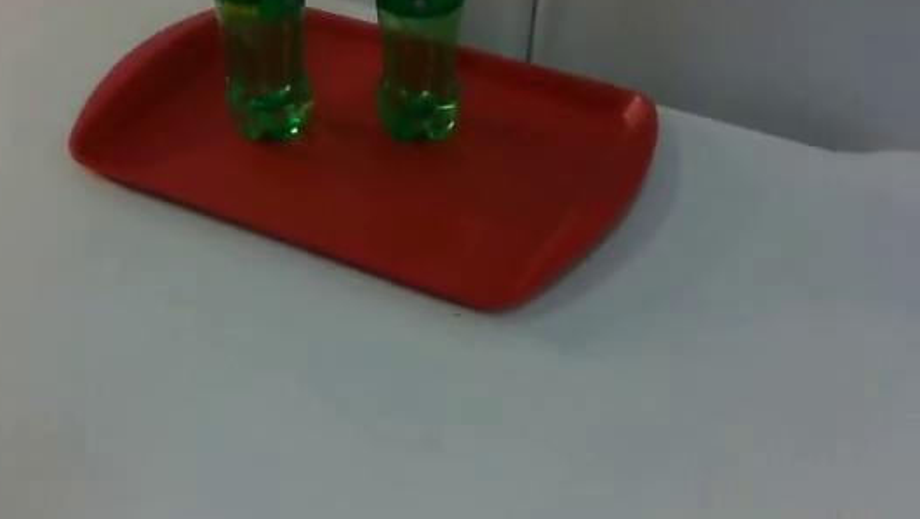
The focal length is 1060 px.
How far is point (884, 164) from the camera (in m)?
0.730
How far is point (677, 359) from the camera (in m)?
0.604
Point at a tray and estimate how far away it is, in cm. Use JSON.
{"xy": [473, 220], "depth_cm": 69.2}
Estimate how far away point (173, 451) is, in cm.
56.4
